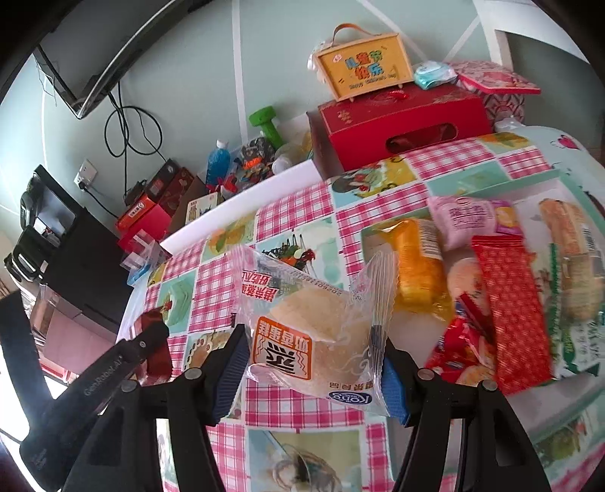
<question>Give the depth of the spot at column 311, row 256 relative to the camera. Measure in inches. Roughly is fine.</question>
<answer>Approx. 11 in.</answer>
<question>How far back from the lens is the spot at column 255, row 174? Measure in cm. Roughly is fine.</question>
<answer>Approx. 52 cm.</answer>
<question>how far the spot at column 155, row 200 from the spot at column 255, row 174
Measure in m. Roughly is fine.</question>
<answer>Approx. 0.30 m.</answer>
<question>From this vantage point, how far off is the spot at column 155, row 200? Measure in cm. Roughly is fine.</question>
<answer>Approx. 53 cm.</answer>
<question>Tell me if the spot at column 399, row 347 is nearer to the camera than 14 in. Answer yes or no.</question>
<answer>Yes.</answer>
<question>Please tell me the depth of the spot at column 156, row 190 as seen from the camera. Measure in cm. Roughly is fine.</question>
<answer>Approx. 54 cm.</answer>
